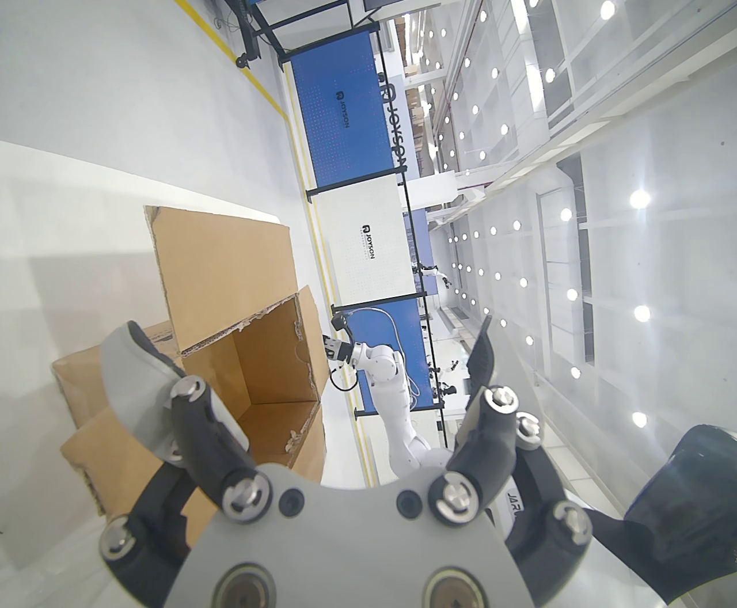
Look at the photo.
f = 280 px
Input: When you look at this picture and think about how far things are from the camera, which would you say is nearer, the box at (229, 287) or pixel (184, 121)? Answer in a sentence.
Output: Looking at the box at (229, 287) and pixel (184, 121), what sits nearer the lens is the box at (229, 287).
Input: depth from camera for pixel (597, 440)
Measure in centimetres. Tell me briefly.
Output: Looking through the camera, pixel (597, 440) is about 444.8 cm away.
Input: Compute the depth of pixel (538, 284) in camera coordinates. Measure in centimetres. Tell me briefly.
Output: The camera is separated from pixel (538, 284) by 552.2 cm.
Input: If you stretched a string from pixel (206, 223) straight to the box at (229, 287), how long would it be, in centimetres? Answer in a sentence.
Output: The segment joining pixel (206, 223) and the box at (229, 287) has a length of 6.9 cm.
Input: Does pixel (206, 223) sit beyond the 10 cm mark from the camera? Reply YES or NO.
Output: YES.
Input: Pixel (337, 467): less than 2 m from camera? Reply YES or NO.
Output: NO.
